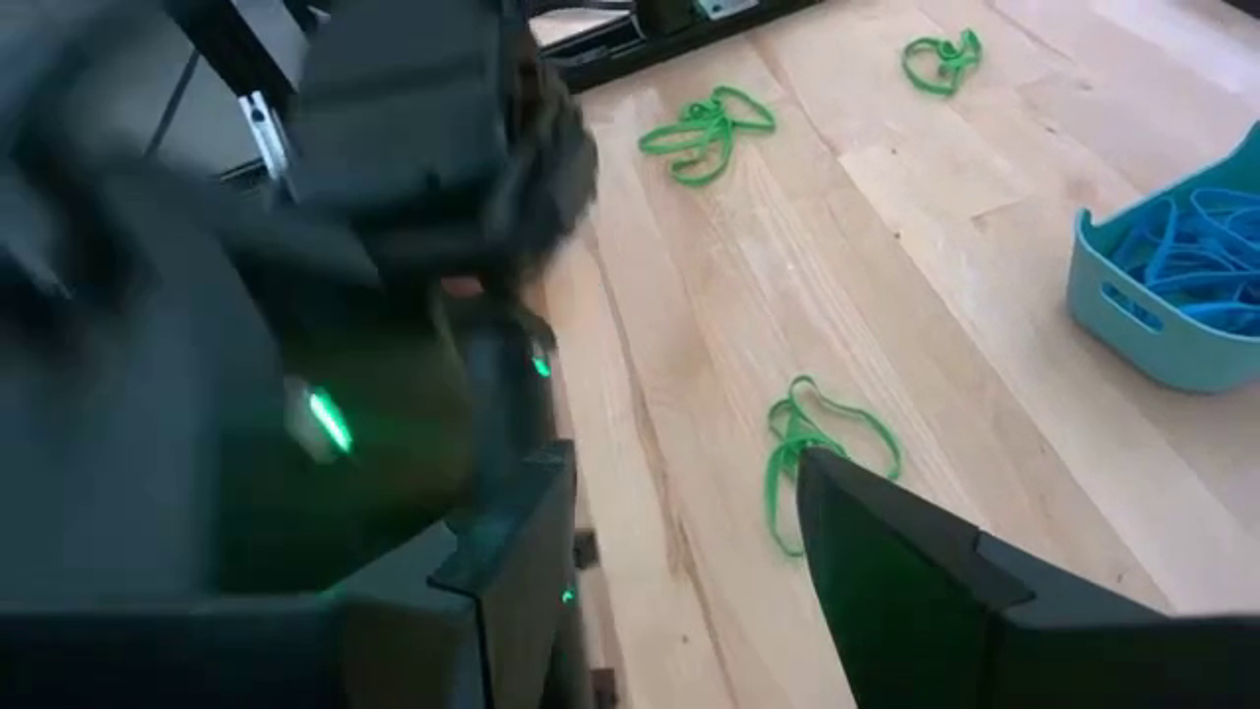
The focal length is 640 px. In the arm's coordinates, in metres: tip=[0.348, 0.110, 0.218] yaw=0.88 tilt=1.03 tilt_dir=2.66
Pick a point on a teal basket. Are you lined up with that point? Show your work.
Teal basket: pixel (1196, 357)
Where the gripper would land if it went straight down: (817, 686)
Gap right in the image ≈ 0.188 m
Gap up in the image ≈ 0.120 m
Image right, in the arm's axes = (cos(yaw), sin(yaw)) = (cos(0.88), sin(0.88)) = (0.637, 0.771)
Image up, in the arm's axes = (-sin(yaw), cos(yaw)) = (-0.771, 0.637)
Move = gap right × image right + gap up × image up = 0.188 × (0.637, 0.771) + 0.120 × (-0.771, 0.637) = (0.027, 0.221) m
Target = tip + move = (0.348, 0.110) + (0.027, 0.221) = (0.375, 0.331) m
Distance to move = √(0.027² + 0.221²) = 0.223 m
Lined up (within 0.02 m)? 0.223 ≥ 0.02, so no
